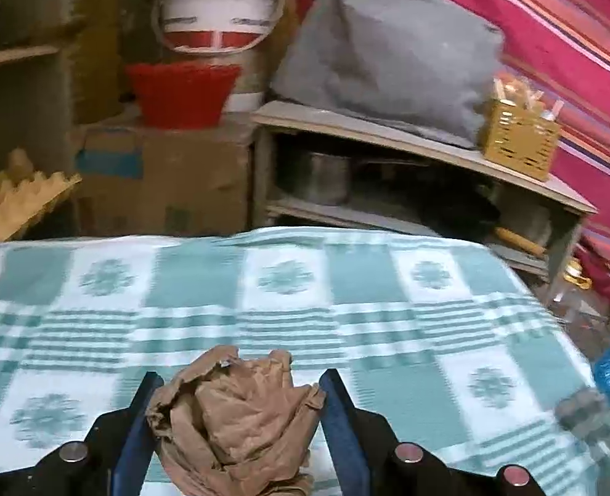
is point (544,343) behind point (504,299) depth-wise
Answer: no
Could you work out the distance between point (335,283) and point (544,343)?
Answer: 22.5 cm
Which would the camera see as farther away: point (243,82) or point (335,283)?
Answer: point (243,82)
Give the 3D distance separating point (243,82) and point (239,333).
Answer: 75.0 cm
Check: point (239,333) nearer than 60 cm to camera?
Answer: yes
